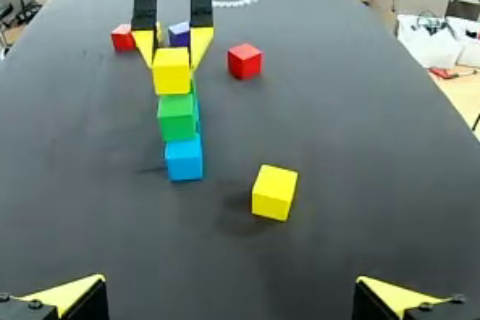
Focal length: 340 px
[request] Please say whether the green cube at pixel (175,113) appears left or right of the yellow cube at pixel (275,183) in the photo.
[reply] left
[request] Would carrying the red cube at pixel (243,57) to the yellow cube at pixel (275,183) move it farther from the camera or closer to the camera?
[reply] closer
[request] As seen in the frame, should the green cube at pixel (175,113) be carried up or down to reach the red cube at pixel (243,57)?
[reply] up
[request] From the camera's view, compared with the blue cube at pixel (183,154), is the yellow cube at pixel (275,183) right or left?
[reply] right
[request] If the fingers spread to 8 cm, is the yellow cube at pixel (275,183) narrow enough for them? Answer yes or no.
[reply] Yes
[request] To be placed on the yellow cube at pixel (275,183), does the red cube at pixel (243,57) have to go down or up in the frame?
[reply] down
